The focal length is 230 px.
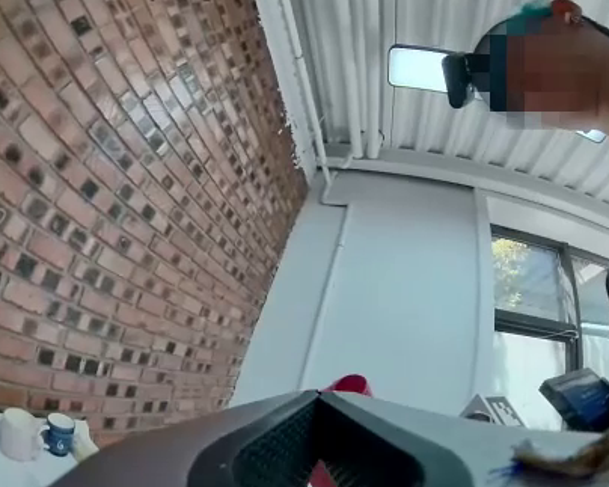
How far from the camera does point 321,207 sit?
1.74m

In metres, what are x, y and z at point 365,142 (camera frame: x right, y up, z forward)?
(0.418, 0.737, 1.564)

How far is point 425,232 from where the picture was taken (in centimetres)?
140.3

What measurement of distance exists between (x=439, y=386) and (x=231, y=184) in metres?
1.43

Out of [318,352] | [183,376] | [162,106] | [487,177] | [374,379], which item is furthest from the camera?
[487,177]

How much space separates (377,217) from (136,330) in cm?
148.1

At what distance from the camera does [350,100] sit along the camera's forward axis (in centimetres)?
127.8

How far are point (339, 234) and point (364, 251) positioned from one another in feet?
0.70

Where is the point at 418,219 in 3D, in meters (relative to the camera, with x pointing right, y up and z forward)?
(0.786, 0.187, 1.477)

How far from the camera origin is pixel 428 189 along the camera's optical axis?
1.61 meters

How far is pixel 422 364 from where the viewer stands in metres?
0.98

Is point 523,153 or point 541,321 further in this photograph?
point 523,153

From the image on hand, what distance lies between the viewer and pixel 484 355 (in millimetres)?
885

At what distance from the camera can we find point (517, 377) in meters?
0.97

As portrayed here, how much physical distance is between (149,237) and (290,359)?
36.97 inches

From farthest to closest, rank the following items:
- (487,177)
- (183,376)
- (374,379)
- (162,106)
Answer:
(487,177) > (374,379) > (183,376) > (162,106)

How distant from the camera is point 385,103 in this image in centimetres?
146.9

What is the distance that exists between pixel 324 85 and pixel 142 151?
4.479ft

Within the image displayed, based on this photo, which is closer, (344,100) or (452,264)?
(452,264)

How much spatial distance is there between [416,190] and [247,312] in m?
1.48

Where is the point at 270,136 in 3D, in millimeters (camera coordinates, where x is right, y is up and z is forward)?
(-192, 586, 1227)

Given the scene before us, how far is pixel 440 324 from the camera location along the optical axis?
3.496ft
